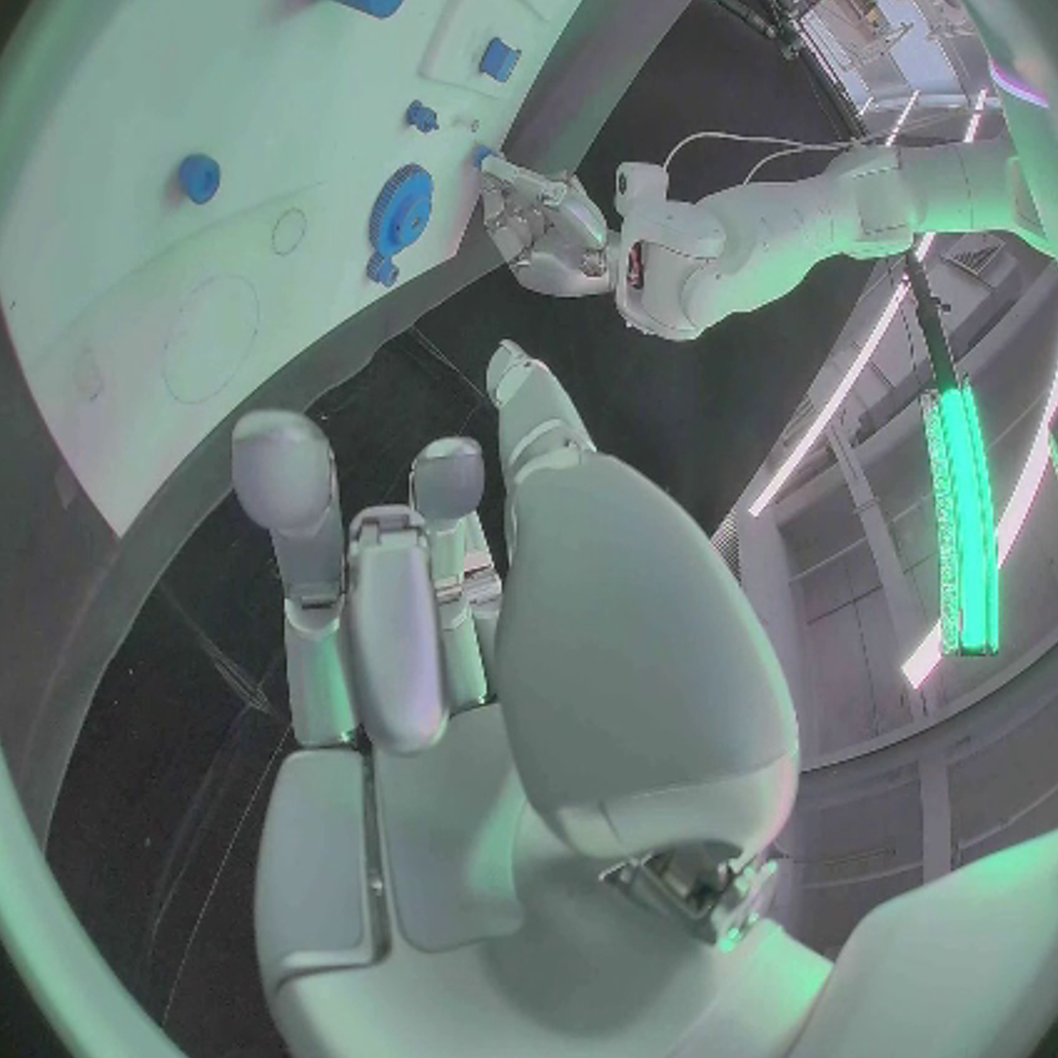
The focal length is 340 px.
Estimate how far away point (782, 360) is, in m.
1.035
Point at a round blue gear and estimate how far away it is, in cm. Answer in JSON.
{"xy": [400, 205], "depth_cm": 19.0}
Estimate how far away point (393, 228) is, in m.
0.199
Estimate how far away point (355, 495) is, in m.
0.655
